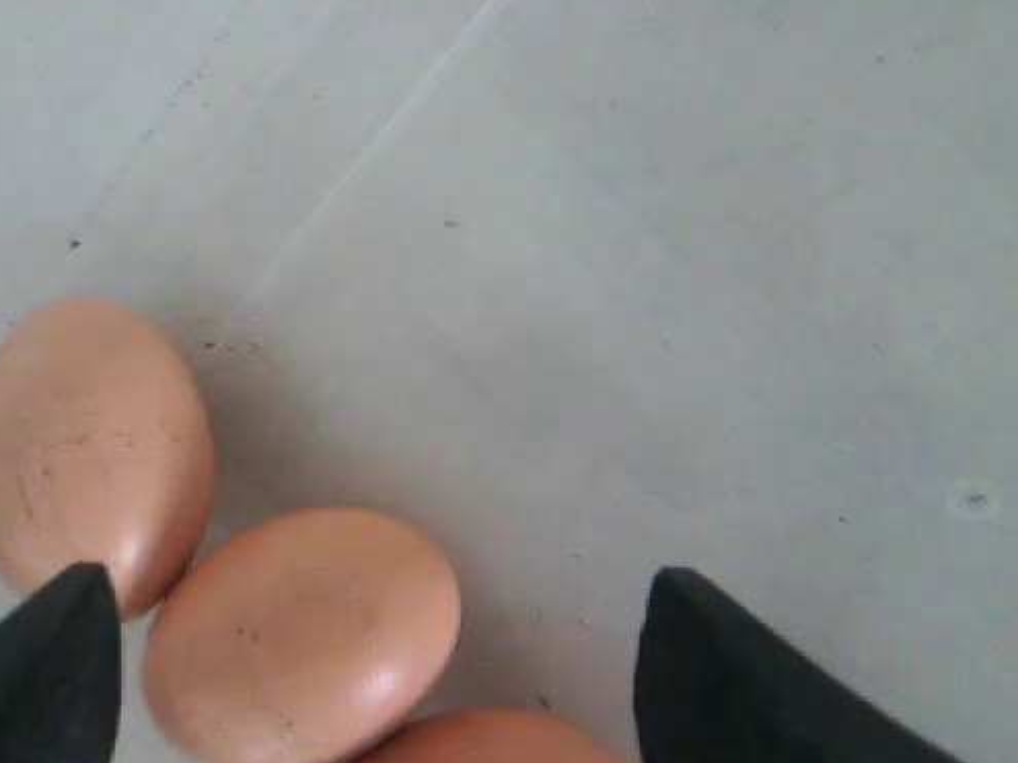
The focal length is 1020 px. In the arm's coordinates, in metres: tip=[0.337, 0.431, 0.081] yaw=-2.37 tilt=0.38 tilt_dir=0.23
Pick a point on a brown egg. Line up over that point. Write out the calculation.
Brown egg: at (91, 461)
Going straight down, the gripper lands at: (504, 494)
Gap right in the image ≈ -0.060 m
Gap up in the image ≈ 0.010 m
Image right, in the arm's axes = (cos(yaw), sin(yaw)) = (cos(-2.37), sin(-2.37)) = (-0.717, -0.697)
Image up, in the arm's axes = (-sin(yaw), cos(yaw)) = (0.697, -0.717)
Move = gap right * image right + gap up * image up = -0.060 * (-0.717, -0.697) + 0.010 * (0.697, -0.717) = (0.050, 0.035) m
Goal = tip + move = (0.337, 0.431) + (0.050, 0.035) = (0.387, 0.466) m
Distance to move = sqrt(0.050^2 + 0.035^2) = 0.061 m
Lined up before moving (within 0.02 m)? 0.061 >= 0.02, so no
